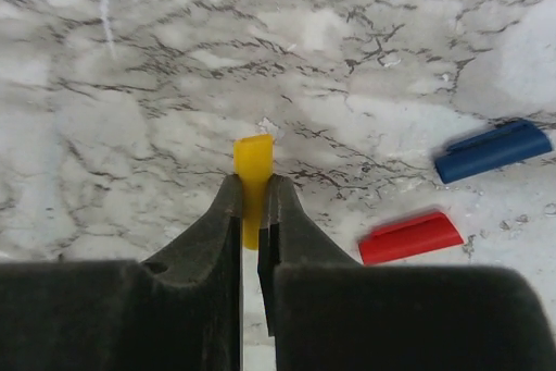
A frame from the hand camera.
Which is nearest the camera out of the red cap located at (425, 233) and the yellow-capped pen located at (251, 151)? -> The yellow-capped pen.
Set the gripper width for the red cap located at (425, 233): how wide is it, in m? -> 0.014 m.
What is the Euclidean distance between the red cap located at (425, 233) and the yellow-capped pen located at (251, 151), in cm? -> 8.6 cm.
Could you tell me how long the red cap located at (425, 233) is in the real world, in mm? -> 39 mm.
